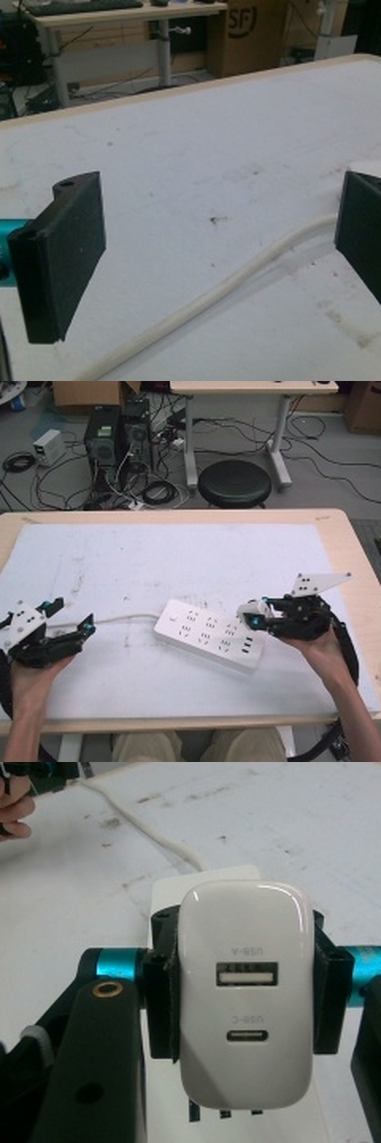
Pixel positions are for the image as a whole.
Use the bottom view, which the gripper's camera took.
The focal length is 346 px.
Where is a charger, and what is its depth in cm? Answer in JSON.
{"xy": [245, 1000], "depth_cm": 8.4}
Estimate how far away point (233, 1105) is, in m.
0.085
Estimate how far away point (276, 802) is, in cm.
41.0
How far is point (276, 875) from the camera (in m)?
0.313
